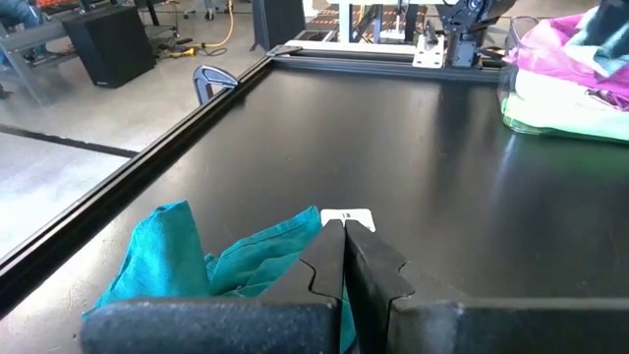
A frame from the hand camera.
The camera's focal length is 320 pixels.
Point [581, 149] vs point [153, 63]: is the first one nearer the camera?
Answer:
Yes.
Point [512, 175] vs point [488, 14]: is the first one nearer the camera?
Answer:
Yes.
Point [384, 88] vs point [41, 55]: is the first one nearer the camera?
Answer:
Yes.
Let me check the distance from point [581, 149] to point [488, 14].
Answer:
9.7 inches.
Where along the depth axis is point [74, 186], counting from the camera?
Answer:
70.9 inches.
